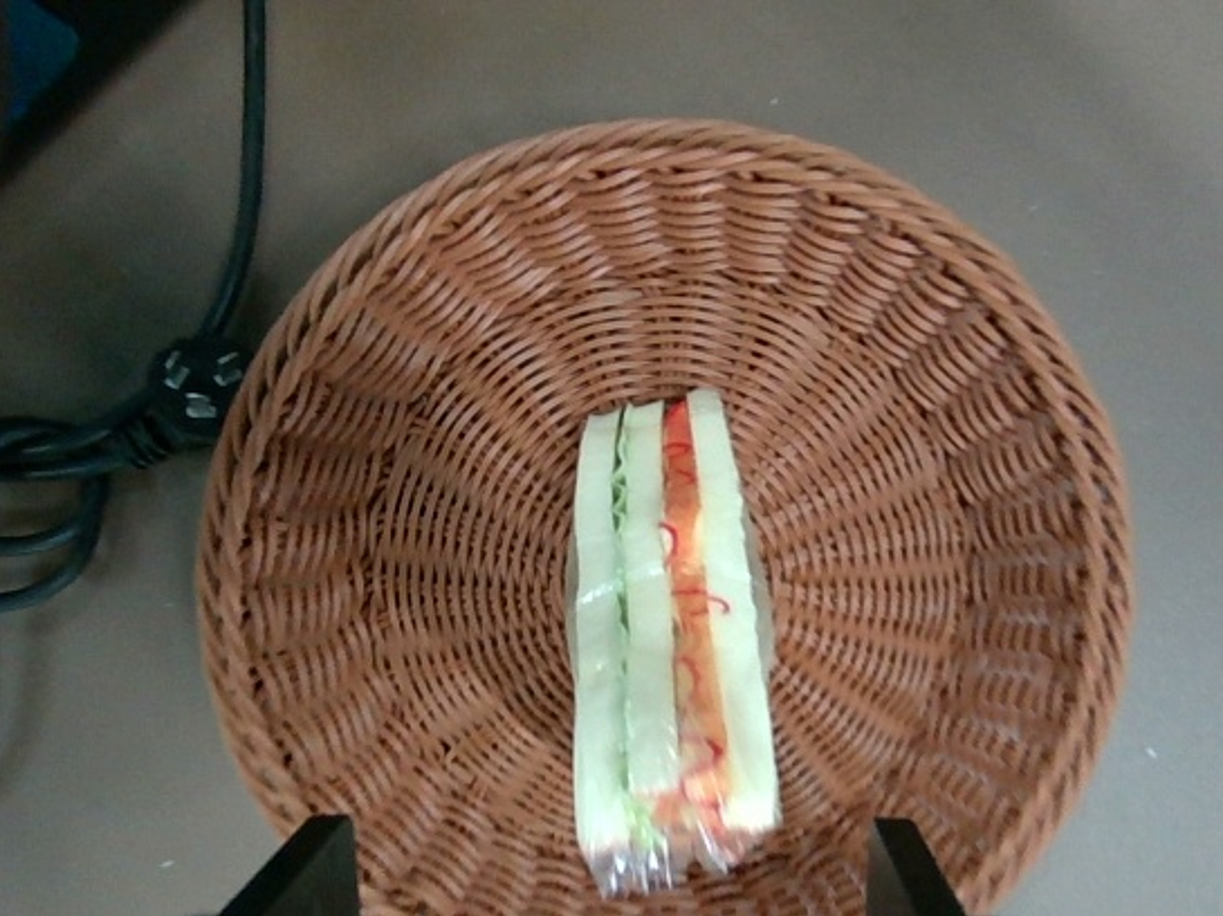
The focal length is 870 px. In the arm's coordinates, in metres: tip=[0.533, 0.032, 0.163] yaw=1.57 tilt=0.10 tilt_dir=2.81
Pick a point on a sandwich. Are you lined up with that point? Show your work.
Sandwich: at (672, 640)
Going straight down, the gripper lands at: (625, 758)
Gap right in the image ≈ 0.012 m
Gap up in the image ≈ 0.024 m
Image right, in the arm's axes = (cos(yaw), sin(yaw)) = (cos(1.57), sin(1.57)) = (0.001, 1.000)
Image up, in the arm's axes = (-sin(yaw), cos(yaw)) = (-1.000, 0.001)
Move = gap right × image right + gap up × image up = 0.012 × (0.001, 1.000) + 0.024 × (-1.000, 0.001) = (-0.024, 0.012) m
Target = tip + move = (0.533, 0.032) + (-0.024, 0.012) = (0.509, 0.044) m
Length of the move = √((-0.024)² + 0.012²) = 0.027 m
Lined up (within 0.02 m)? 0.027 ≥ 0.02, so no
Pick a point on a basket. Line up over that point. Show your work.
Basket: at (409, 450)
Going straight down, the gripper lands at: (625, 758)
Gap right in the image ≈ -0.077 m
Gap up in the image ≈ 0.078 m
Image right, in the arm's axes = (cos(yaw), sin(yaw)) = (cos(1.57), sin(1.57)) = (0.001, 1.000)
Image up, in the arm's axes = (-sin(yaw), cos(yaw)) = (-1.000, 0.001)
Move = gap right × image right + gap up × image up = -0.077 × (0.001, 1.000) + 0.078 × (-1.000, 0.001) = (-0.078, -0.077) m
Target = tip + move = (0.533, 0.032) + (-0.078, -0.077) = (0.455, -0.045) m
Length of the move = √((-0.078)² + (-0.077)²) = 0.110 m
Lined up before moving (within 0.02 m)? 0.110 ≥ 0.02, so no
